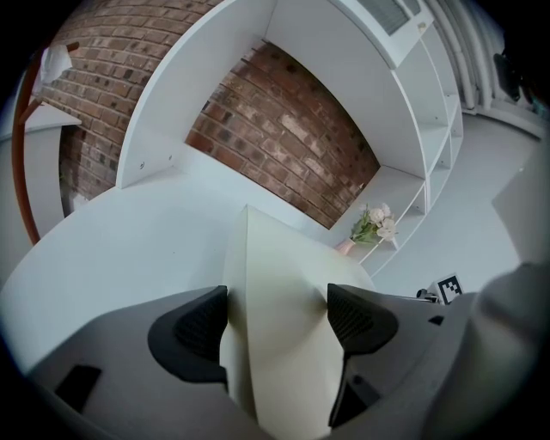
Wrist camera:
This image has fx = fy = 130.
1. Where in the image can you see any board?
275,293
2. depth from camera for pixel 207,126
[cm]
36.0
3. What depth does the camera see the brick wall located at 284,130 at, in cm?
42.5
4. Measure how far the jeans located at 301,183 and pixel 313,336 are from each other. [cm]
Can't see any jeans
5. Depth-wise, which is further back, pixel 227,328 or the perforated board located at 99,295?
Not found
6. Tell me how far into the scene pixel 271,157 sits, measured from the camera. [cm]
47.1
